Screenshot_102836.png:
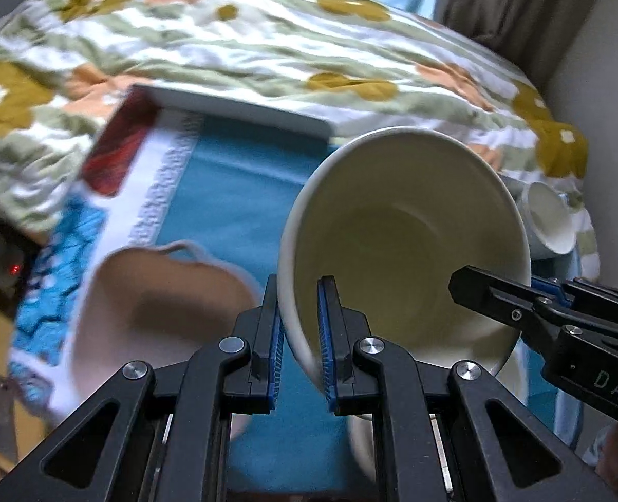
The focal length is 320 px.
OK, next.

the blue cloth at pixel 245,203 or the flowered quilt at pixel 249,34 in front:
The blue cloth.
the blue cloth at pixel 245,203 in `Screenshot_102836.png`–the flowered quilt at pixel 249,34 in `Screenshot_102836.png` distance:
65.9 cm.
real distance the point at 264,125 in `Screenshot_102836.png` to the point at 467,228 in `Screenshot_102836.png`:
30.4 cm.
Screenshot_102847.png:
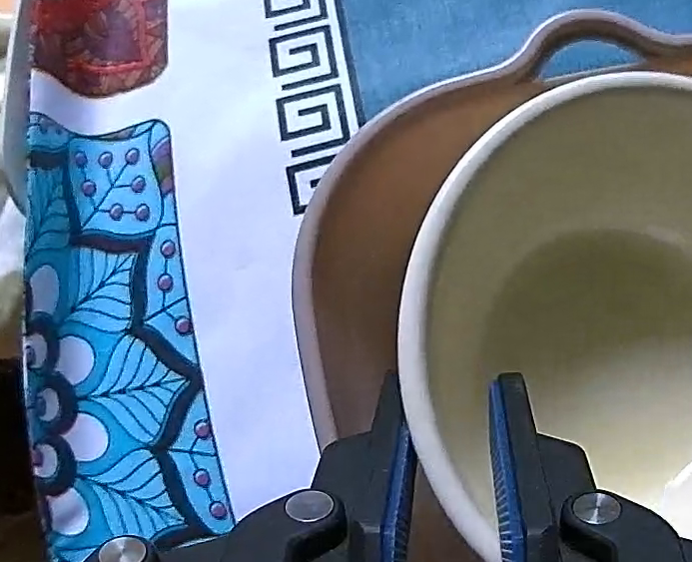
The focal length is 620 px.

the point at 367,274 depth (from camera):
13.2 cm.
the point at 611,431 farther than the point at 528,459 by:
5.2 cm.
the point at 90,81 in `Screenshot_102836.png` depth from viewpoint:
56.0 cm.
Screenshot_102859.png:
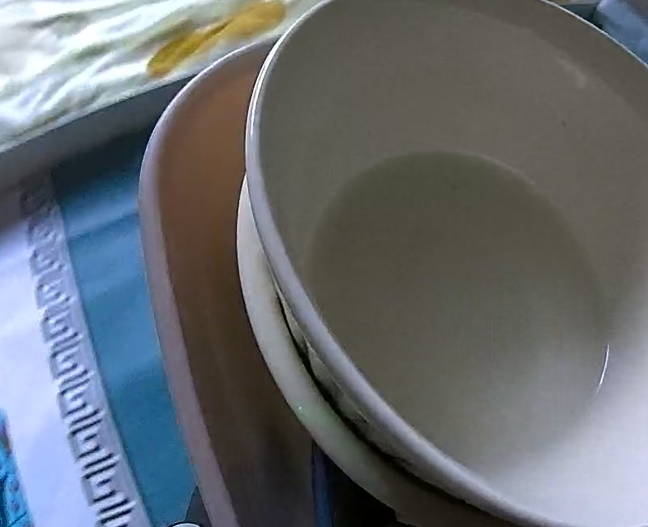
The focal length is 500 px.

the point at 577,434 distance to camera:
10.3 cm.
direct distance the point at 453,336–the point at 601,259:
5.2 cm.
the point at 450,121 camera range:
12.5 cm.
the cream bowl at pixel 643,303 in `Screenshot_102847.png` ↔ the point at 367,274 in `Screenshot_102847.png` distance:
7.2 cm.
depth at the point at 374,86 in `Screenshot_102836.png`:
66.1 cm.
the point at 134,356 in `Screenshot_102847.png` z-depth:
18.6 cm.
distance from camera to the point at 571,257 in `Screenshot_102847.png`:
14.1 cm.
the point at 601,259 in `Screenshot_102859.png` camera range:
12.6 cm.
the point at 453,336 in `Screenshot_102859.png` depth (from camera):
11.5 cm.
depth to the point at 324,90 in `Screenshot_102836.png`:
61.7 cm.
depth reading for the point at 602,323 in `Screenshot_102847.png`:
14.5 cm.
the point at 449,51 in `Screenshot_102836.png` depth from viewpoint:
82.5 cm.
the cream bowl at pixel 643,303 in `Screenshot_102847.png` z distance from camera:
14.4 cm.
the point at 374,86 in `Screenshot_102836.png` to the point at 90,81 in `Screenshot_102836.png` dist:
71.1 cm.
